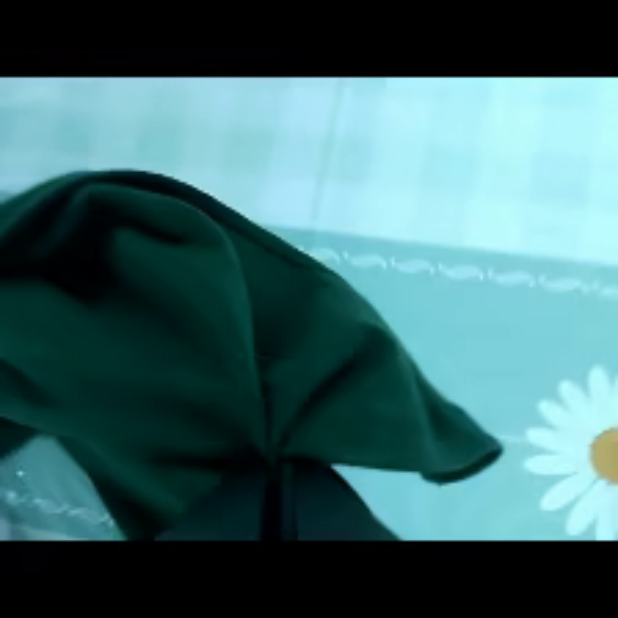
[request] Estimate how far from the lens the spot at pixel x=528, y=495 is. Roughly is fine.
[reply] It's about 43 centimeters away.
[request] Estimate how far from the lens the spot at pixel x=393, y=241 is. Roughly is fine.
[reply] It's about 47 centimeters away.
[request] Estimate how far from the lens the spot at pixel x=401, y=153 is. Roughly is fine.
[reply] It's about 48 centimeters away.
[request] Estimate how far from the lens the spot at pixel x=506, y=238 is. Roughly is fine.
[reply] It's about 46 centimeters away.
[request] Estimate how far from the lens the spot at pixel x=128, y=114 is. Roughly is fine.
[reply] It's about 53 centimeters away.
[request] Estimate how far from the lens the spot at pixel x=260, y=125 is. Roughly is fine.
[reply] It's about 51 centimeters away.
